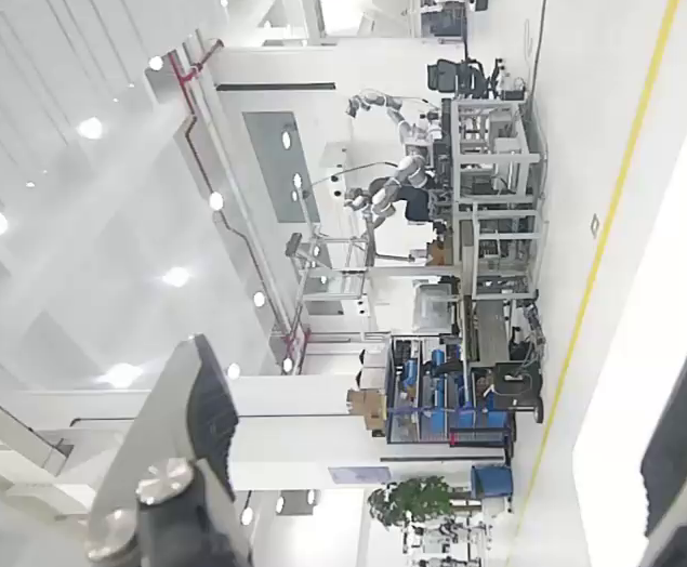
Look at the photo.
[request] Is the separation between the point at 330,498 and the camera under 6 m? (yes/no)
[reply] No
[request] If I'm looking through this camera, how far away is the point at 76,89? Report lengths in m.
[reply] About 4.584 m
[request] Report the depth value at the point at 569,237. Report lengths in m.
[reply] About 3.217 m
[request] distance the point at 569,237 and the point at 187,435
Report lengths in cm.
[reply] About 354.3 cm
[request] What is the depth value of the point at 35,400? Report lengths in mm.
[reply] About 4503 mm
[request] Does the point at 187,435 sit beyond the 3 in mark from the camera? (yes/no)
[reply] Yes
